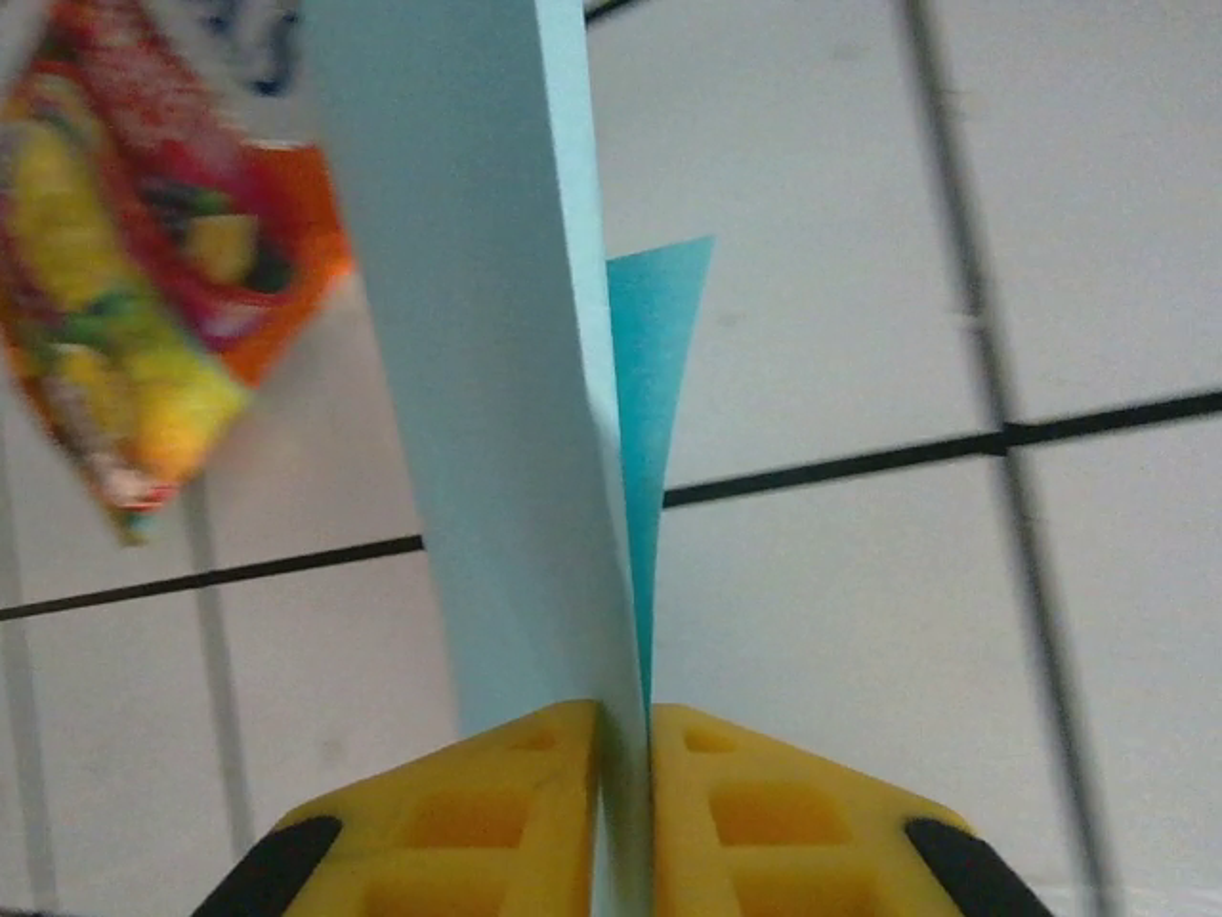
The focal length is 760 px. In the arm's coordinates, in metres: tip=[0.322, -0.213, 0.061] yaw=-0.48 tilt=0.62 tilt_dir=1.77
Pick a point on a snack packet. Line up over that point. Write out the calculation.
Snack packet: pixel (172, 243)
Spot straight below the gripper: (735, 644)
Offset right in the image ≈ -0.121 m
Offset up in the image ≈ 0.085 m
Image right, in the arm's axes = (cos(yaw), sin(yaw)) = (cos(-0.48), sin(-0.48)) = (0.887, -0.462)
Image up, in the arm's axes = (-sin(yaw), cos(yaw)) = (0.462, 0.887)
Move = offset right * image right + offset up * image up = -0.121 * (0.887, -0.462) + 0.085 * (0.462, 0.887) = (-0.068, 0.131) m
Target = tip + move = (0.322, -0.213) + (-0.068, 0.131) = (0.254, -0.082) m
Distance to move = sqrt((-0.068)^2 + 0.131^2) = 0.148 m
Lined up before moving (within 0.02 m)? 0.148 >= 0.02, so no
